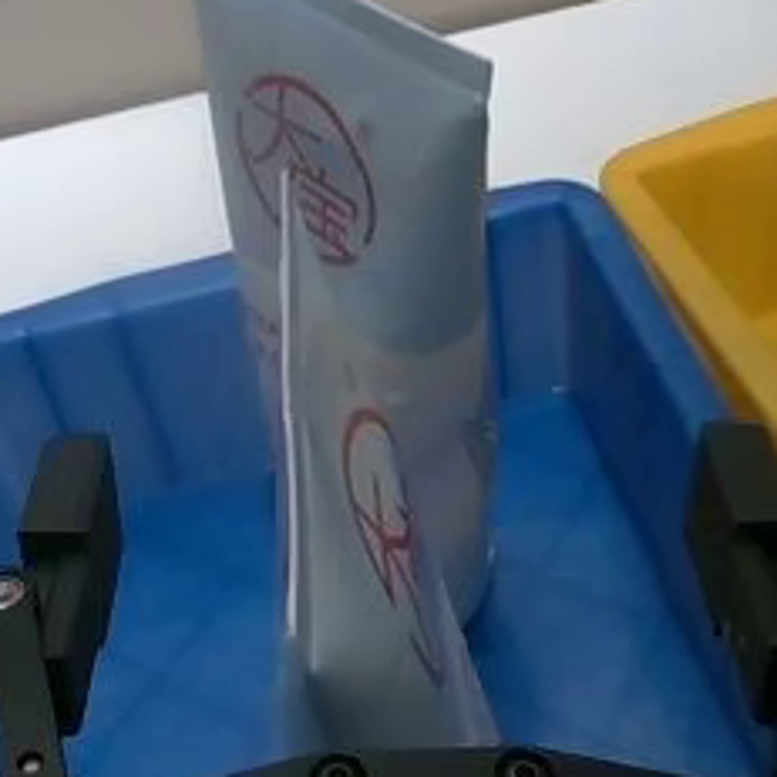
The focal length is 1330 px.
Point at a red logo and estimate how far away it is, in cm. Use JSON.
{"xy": [287, 129], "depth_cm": 24.2}
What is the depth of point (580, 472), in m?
0.36
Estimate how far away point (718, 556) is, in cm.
16.9
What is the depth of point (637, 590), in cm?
33.4
